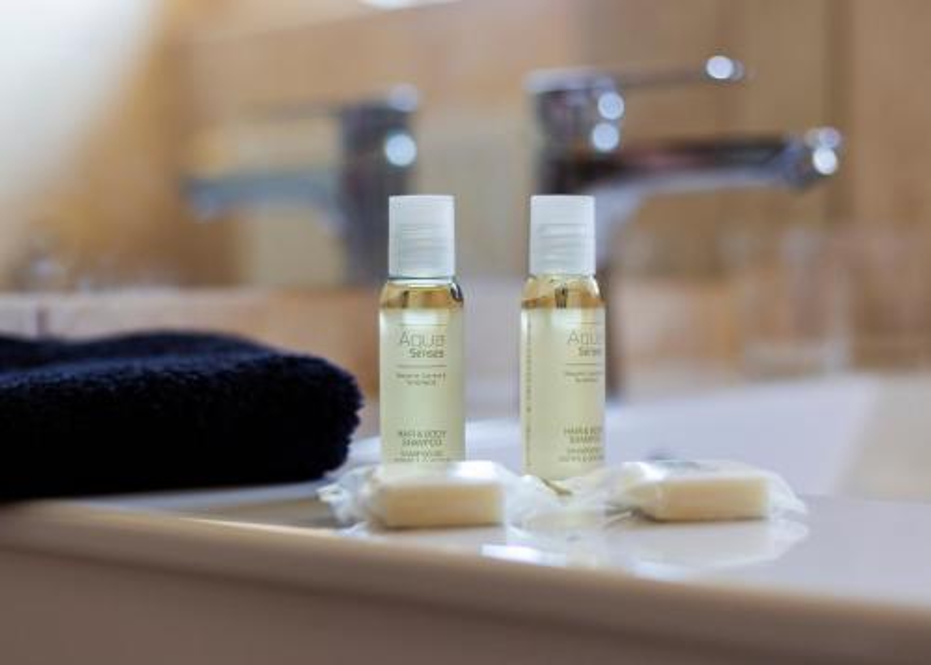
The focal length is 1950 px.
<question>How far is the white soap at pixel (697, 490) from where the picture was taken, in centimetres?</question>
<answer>54.0 cm</answer>
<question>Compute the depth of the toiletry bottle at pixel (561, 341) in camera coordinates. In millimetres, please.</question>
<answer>581 mm</answer>
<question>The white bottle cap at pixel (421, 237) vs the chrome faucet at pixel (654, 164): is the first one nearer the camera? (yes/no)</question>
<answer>Yes</answer>
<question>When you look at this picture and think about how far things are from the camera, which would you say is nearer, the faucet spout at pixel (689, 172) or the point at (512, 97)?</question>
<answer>The faucet spout at pixel (689, 172)</answer>
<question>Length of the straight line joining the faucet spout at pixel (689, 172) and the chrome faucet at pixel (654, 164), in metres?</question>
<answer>0.023 m</answer>
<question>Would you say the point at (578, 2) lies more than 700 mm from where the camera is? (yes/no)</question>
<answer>Yes</answer>
